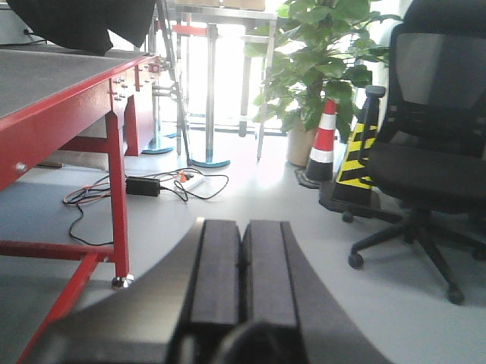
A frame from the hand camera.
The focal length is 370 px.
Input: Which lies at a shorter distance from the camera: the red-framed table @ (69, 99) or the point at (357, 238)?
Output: the red-framed table @ (69, 99)
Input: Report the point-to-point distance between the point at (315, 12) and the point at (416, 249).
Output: around 132 cm
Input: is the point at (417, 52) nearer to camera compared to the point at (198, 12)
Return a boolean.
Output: true
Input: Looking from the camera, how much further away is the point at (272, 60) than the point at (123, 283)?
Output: around 99 cm
